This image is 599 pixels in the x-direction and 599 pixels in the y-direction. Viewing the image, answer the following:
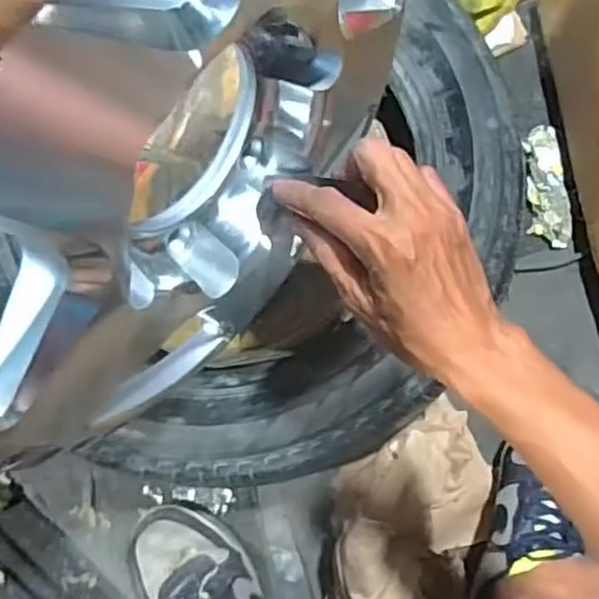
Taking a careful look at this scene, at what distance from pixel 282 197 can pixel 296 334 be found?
18.5 centimetres

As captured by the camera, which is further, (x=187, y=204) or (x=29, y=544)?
(x=29, y=544)

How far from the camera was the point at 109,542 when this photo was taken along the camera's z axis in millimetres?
740

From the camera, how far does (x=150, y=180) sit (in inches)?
22.73

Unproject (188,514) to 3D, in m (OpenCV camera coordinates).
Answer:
(-0.105, 0.212, 0.706)

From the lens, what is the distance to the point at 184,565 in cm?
66.6

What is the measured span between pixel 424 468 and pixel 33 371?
398 mm

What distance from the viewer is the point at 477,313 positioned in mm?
400

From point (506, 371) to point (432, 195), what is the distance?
0.364 feet

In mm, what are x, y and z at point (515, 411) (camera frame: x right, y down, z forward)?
(121, 62, 377)

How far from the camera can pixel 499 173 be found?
604mm

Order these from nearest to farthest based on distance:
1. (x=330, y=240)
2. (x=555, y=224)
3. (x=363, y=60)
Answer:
(x=330, y=240) < (x=363, y=60) < (x=555, y=224)

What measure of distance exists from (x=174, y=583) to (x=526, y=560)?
324 mm

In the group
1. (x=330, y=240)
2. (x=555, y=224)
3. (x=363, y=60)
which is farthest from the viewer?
(x=555, y=224)

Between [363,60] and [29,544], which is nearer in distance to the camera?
[363,60]

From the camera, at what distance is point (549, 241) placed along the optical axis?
2.378ft

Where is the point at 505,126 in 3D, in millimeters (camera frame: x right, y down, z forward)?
(184, -153, 609)

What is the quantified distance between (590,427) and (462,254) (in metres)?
0.12

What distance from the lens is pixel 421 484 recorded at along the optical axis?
62.6 centimetres

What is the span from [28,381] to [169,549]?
0.42 metres

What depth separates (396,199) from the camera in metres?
0.40

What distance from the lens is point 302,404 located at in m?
0.59

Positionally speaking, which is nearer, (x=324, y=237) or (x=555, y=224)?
(x=324, y=237)
